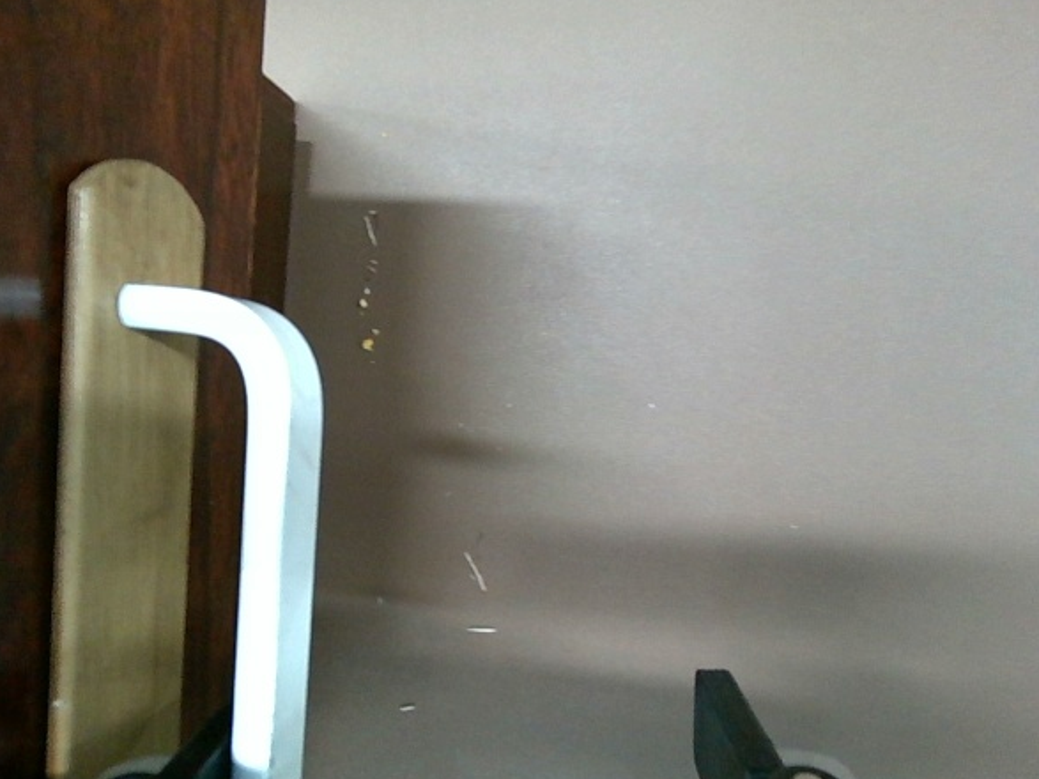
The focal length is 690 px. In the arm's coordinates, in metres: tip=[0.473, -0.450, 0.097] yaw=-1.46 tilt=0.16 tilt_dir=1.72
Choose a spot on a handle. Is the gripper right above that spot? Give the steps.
Handle: pixel (273, 356)
Going straight down, the gripper lands at: (553, 559)
Offset right in the image ~ -0.024 m
Offset up in the image ~ 0.079 m
Image right, in the arm's axes = (cos(yaw), sin(yaw)) = (cos(-1.46), sin(-1.46)) = (0.111, -0.994)
Image up, in the arm's axes = (-sin(yaw), cos(yaw)) = (0.994, 0.111)
Move = offset right * image right + offset up * image up = -0.024 * (0.111, -0.994) + 0.079 * (0.994, 0.111) = (0.076, 0.033) m
Target = tip + move = (0.473, -0.450) + (0.076, 0.033) = (0.549, -0.417) m
Distance to move = sqrt(0.076**2 + 0.033**2) = 0.083 m
Lined up (within 0.02 m)? 0.083 >= 0.02, so no
